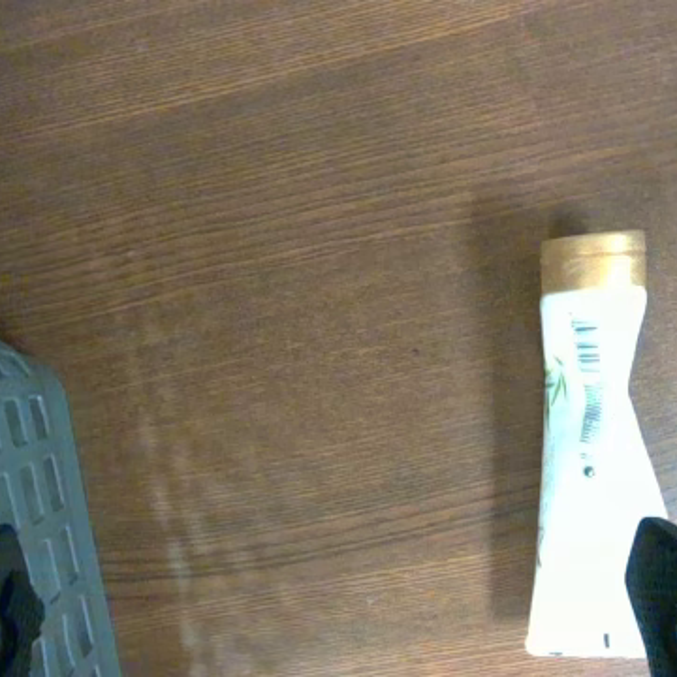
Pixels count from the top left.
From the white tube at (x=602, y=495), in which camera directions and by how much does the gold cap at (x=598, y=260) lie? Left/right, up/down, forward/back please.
0.005 m to the left, 0.114 m up and 0.006 m back.
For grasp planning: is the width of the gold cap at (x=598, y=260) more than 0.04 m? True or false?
False.
